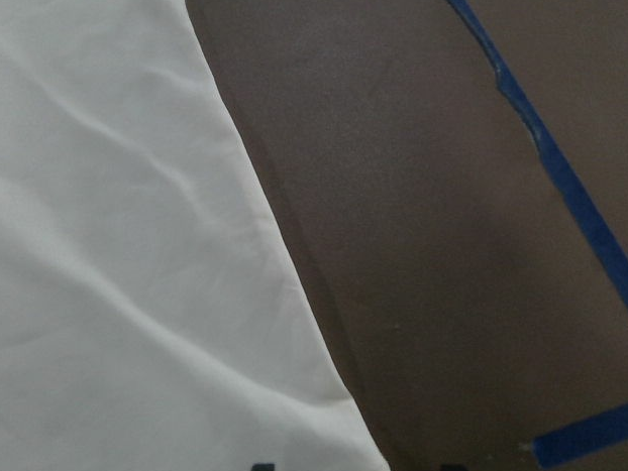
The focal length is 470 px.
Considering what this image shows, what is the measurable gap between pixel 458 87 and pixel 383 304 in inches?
4.26

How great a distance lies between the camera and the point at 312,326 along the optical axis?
174mm

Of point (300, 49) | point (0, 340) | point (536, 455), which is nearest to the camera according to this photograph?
point (536, 455)

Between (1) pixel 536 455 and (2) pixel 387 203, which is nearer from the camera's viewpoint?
(1) pixel 536 455

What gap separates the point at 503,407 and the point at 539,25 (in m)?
0.177

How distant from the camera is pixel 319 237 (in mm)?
194

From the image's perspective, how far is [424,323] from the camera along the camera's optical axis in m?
0.176

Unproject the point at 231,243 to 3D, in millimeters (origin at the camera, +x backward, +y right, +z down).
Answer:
(-192, -34, 3)

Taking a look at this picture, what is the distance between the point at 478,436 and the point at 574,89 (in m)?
0.155

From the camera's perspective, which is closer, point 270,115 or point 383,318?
point 383,318

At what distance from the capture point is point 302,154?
0.209 metres

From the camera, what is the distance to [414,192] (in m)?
0.197

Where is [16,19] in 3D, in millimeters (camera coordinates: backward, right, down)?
(-261, -166, -121)

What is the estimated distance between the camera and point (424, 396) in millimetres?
167

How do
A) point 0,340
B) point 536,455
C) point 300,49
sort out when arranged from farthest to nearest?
1. point 300,49
2. point 0,340
3. point 536,455

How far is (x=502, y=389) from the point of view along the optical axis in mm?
165

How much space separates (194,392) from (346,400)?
0.056 m

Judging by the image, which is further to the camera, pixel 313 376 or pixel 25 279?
pixel 25 279

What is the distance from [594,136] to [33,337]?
247 mm

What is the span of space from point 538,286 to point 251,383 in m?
0.114

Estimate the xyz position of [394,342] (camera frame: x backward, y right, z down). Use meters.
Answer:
(-0.175, 0.030, 0.040)

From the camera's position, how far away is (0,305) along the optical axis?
0.195 meters

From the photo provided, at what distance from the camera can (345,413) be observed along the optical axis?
0.540 feet
